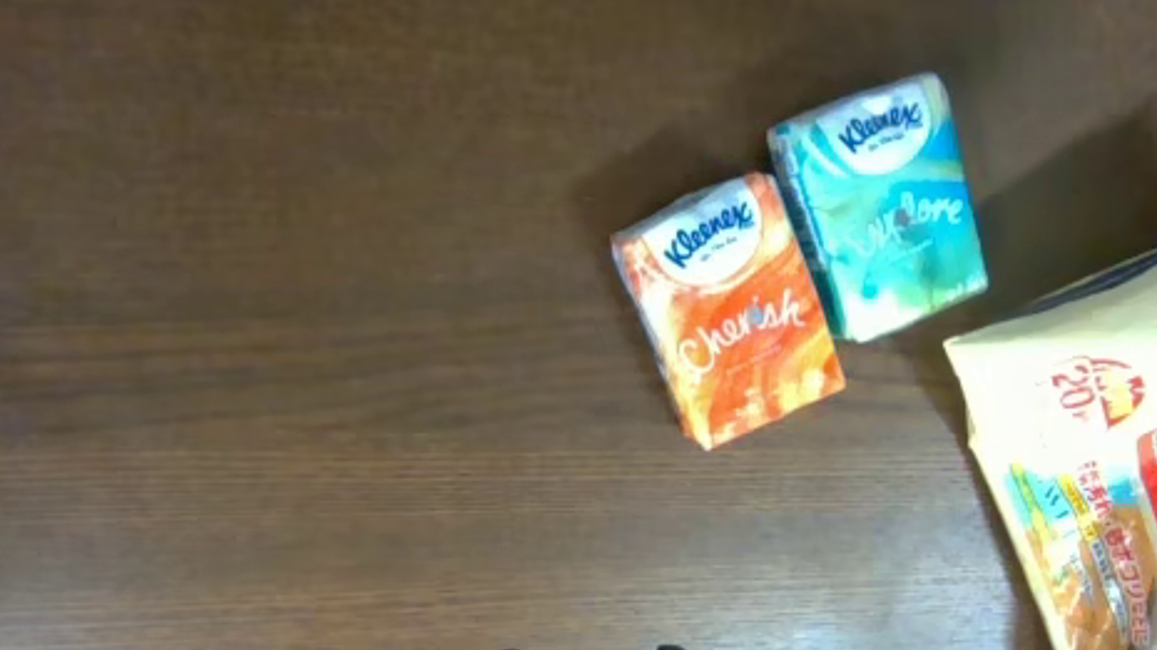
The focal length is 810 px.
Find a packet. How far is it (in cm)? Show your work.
Position in the image: (712, 270)
Edge pixels: (684, 198), (775, 419)
Apparent size = sqrt((775 - 684)^2 + (419 - 198)^2) = 239 px
Real size ≈ 7.7 cm
Depth = focal length * real size / apparent size = 810 * 7.7 / 239 = 26.1 cm
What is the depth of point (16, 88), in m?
0.227
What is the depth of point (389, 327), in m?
0.259
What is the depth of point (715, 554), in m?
0.296
